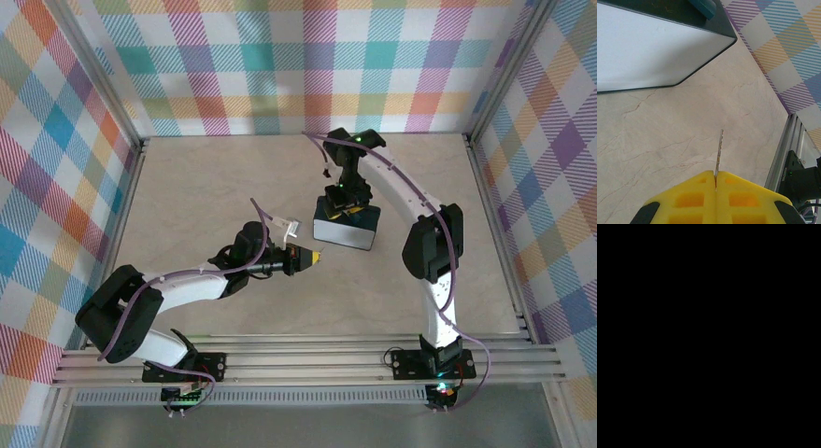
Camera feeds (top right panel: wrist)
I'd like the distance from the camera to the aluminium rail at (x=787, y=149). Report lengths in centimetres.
Around 47.6 centimetres
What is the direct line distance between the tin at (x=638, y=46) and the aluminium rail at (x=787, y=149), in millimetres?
Around 450 millimetres
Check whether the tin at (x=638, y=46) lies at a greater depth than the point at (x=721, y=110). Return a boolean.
False
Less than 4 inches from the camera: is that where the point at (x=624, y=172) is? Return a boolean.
False
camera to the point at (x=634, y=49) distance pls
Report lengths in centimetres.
Around 14.3 centimetres
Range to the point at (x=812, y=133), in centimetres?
Around 65.4 centimetres
